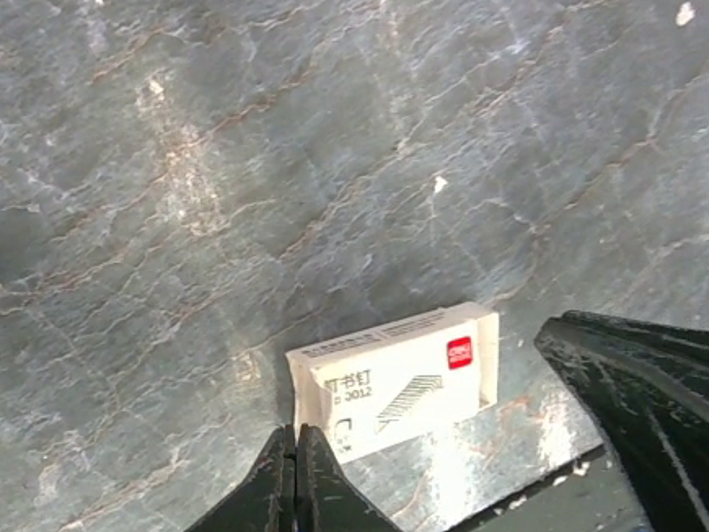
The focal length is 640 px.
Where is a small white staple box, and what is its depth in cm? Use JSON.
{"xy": [393, 381], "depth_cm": 16.9}
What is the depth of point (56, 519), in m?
0.16
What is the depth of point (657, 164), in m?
0.21
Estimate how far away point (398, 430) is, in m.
0.18
